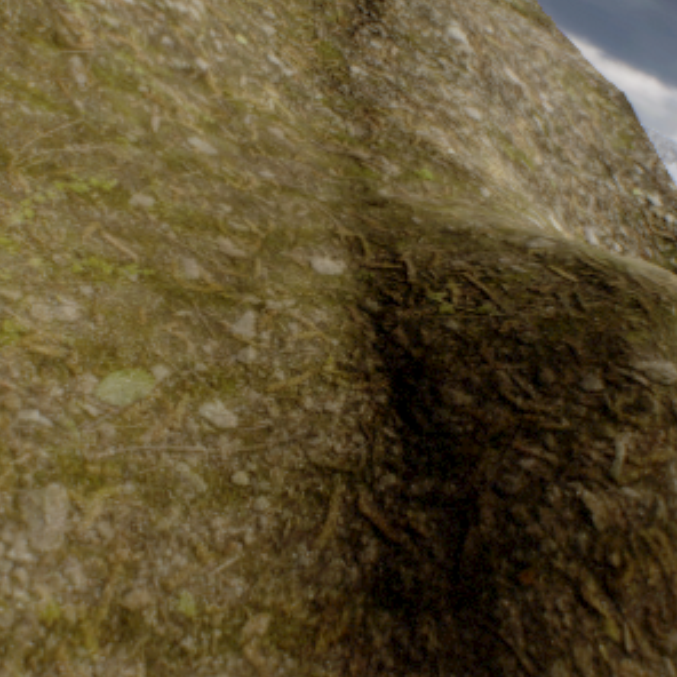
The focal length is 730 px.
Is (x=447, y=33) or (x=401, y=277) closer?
(x=401, y=277)

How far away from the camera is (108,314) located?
19089 mm

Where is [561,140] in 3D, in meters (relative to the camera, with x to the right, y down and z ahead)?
(14.59, -13.07, 47.42)

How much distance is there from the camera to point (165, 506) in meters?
16.9

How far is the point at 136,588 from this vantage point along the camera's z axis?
15662mm

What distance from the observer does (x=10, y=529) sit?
15073mm

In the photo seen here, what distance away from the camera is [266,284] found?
2233 cm

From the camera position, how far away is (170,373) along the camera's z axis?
18.9 metres

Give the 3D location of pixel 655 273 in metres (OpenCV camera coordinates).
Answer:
(10.67, -2.27, 24.73)

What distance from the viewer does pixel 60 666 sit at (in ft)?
47.1

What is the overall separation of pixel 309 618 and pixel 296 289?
32.0ft

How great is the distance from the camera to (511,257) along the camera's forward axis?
24409 millimetres

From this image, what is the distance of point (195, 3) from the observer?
1273 inches

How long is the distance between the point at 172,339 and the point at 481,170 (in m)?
20.7

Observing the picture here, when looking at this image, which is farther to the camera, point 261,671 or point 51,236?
point 51,236

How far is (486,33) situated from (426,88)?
11.7m

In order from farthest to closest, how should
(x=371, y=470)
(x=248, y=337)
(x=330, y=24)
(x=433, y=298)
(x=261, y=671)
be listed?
(x=330, y=24)
(x=433, y=298)
(x=248, y=337)
(x=371, y=470)
(x=261, y=671)

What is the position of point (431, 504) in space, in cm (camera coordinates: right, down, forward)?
(225, 398, 1813)

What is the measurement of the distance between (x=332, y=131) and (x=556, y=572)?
71.7ft

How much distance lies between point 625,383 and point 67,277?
1527cm

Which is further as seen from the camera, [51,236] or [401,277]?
[401,277]

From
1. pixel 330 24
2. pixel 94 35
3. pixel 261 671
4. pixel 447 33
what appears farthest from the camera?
pixel 447 33

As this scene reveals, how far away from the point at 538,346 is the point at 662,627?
7525mm
